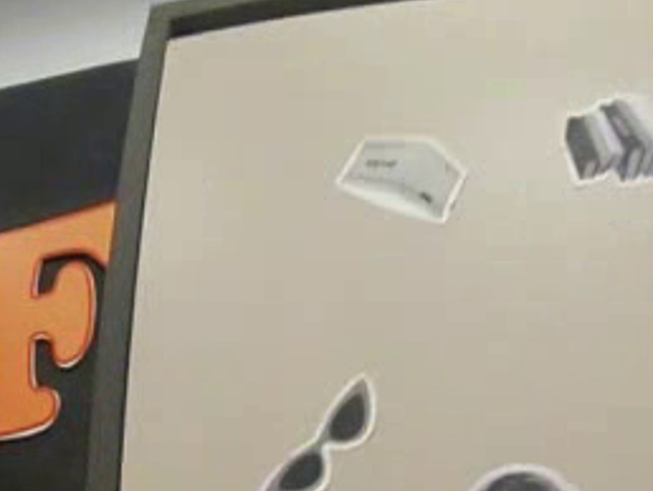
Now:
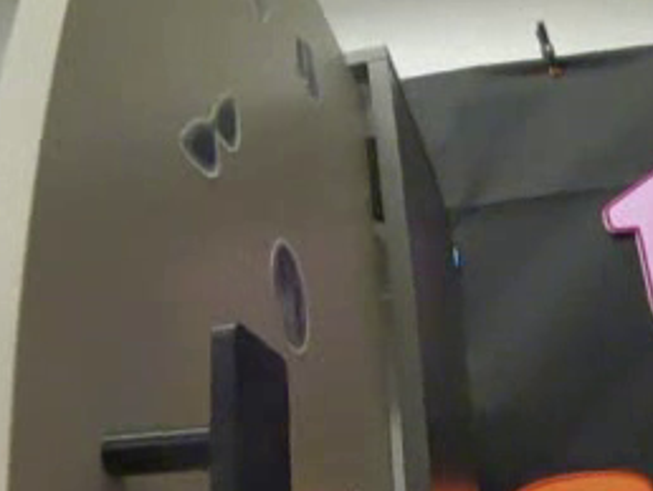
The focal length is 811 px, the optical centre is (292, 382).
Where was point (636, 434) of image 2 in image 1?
out of view
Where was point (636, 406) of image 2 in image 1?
out of view
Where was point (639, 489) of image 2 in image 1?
out of view
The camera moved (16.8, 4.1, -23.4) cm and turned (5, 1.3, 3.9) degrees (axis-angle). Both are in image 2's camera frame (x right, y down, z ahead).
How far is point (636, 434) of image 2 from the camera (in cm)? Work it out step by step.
Same point in image 1: out of view, so can't triangulate
Estimated depth ≈ 73.6 cm
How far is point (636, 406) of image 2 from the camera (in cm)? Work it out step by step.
Same point in image 1: out of view, so can't triangulate
Estimated depth ≈ 74.4 cm
